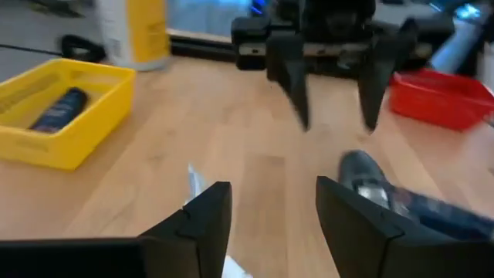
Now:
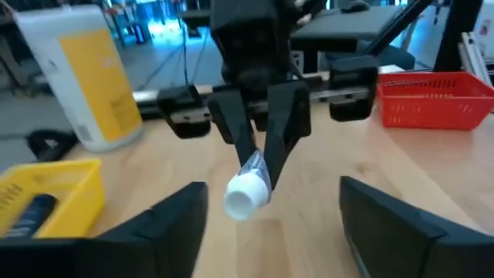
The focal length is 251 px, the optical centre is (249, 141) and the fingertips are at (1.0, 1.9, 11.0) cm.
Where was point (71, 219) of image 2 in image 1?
[101, 116]
